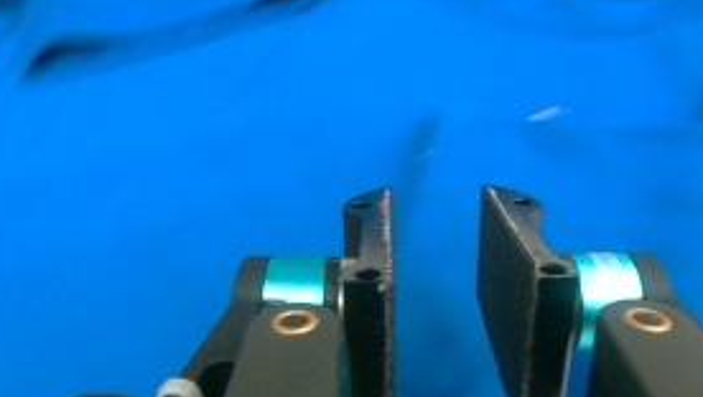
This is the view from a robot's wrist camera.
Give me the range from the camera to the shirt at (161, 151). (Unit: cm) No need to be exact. 18 cm
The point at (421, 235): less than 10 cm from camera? no
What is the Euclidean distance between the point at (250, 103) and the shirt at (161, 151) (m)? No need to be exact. 0.03 m
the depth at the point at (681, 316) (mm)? 66 mm
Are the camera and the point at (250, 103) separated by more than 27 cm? no
